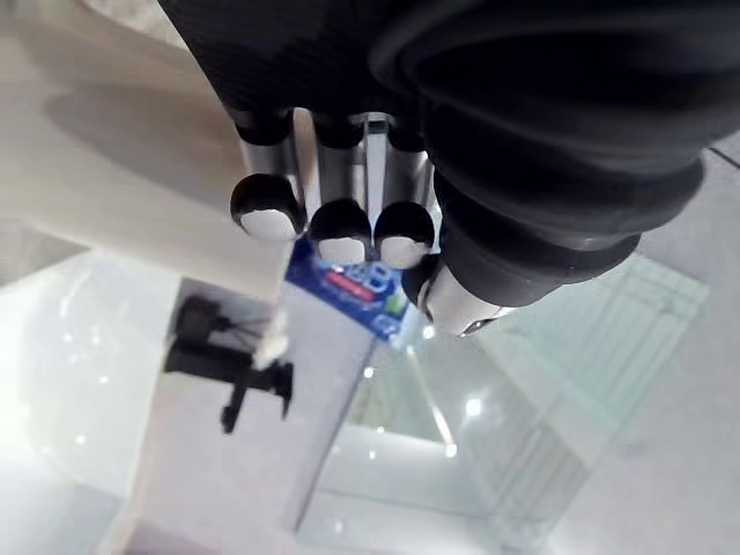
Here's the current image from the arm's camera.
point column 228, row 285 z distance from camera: 16 cm.
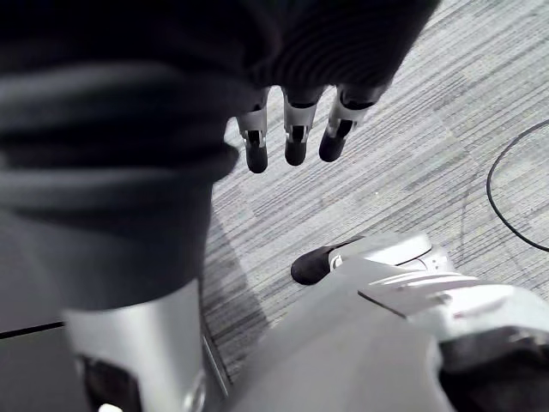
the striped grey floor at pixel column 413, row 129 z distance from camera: 59 cm.
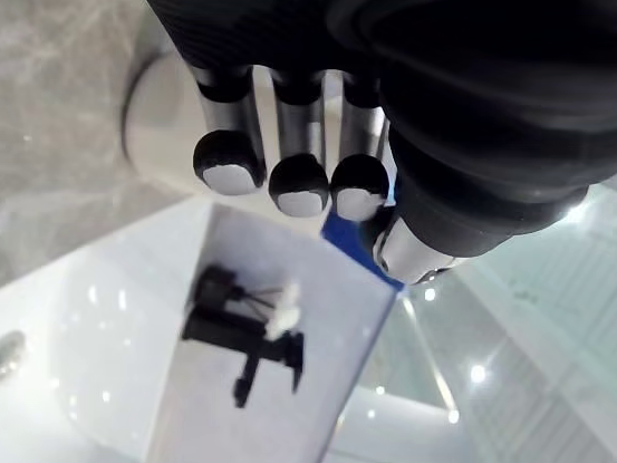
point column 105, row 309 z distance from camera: 40 cm.
